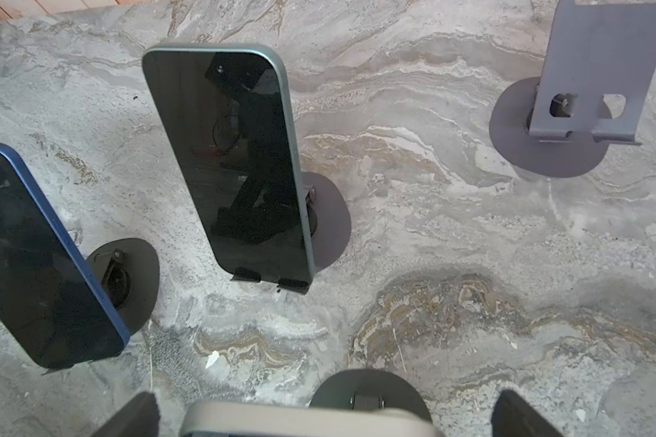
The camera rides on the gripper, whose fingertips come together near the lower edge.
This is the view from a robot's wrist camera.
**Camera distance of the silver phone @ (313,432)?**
About 8.5cm

